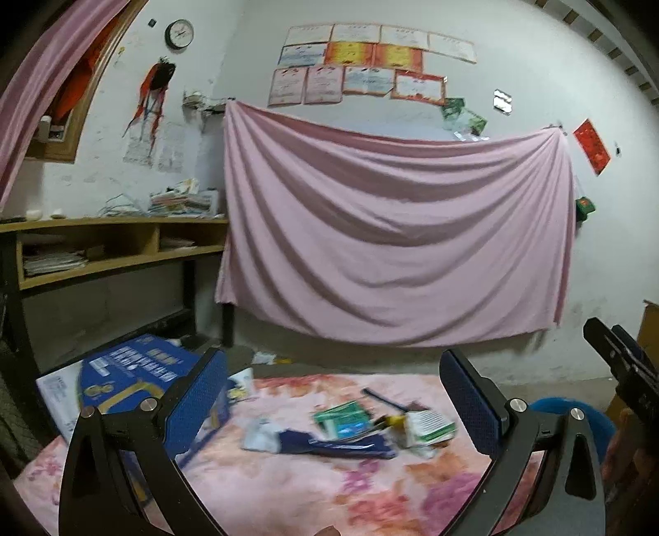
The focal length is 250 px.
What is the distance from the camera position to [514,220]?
0.919 m

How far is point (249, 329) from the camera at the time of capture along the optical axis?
128.0 centimetres

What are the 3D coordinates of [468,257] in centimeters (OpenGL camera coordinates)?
(60.7, 9.3, -99.2)

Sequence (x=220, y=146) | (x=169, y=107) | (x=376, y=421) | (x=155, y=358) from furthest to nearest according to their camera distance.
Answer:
(x=220, y=146)
(x=169, y=107)
(x=376, y=421)
(x=155, y=358)

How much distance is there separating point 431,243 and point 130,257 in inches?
45.28

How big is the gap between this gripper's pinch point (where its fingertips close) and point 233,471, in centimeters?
17.1

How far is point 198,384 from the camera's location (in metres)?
0.074

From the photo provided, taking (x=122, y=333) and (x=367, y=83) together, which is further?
(x=367, y=83)

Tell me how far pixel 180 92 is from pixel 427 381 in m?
1.517

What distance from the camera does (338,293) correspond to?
105.8 cm

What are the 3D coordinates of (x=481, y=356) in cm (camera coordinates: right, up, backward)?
(77.6, -40.2, -109.4)

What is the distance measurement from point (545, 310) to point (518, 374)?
0.424 metres

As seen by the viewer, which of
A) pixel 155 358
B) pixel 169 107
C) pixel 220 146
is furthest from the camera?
pixel 220 146

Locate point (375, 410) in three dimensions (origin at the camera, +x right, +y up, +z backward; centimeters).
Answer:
(6.1, -17.9, -30.6)

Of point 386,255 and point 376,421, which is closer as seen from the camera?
point 376,421

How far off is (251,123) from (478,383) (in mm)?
1291

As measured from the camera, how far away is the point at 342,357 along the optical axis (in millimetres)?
1222

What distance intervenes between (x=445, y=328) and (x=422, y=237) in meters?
0.412

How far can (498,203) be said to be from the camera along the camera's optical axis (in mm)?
926

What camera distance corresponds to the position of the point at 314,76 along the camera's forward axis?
99.1 centimetres

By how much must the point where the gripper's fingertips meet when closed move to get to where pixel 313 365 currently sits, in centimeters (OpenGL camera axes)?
(-8.7, -41.3, -112.5)

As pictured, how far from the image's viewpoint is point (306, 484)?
0.555 feet

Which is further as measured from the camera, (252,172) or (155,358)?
(252,172)

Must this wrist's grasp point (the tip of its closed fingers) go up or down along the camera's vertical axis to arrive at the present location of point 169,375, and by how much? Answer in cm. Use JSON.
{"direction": "down", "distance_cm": 5.8}

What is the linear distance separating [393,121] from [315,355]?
1.200 m

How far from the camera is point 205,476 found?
0.152 meters

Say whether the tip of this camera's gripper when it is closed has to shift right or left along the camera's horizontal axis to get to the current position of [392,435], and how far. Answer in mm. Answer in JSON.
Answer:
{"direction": "right", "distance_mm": 75}
